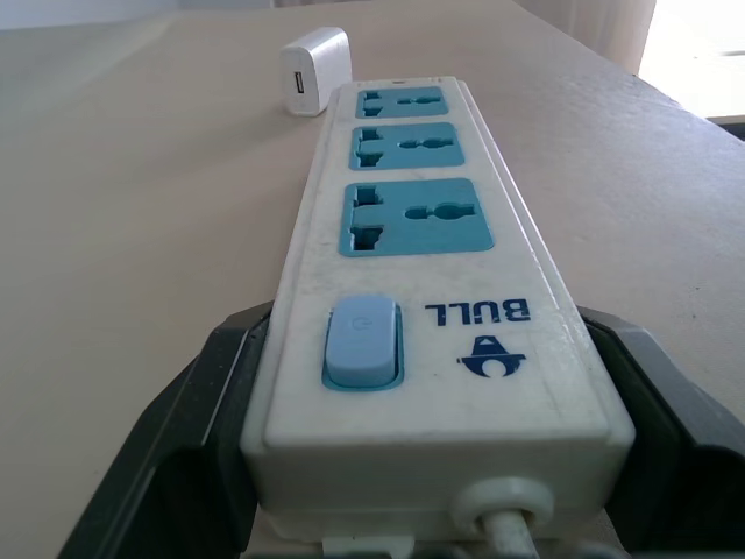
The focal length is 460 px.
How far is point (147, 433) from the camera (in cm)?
6.1
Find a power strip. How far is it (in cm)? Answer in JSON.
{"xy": [435, 396], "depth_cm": 6.5}
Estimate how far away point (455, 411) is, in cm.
6.4
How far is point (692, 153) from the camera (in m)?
0.19
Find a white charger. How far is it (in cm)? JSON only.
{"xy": [317, 61], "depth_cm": 24.6}
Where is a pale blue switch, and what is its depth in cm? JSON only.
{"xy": [361, 344], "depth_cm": 6.9}
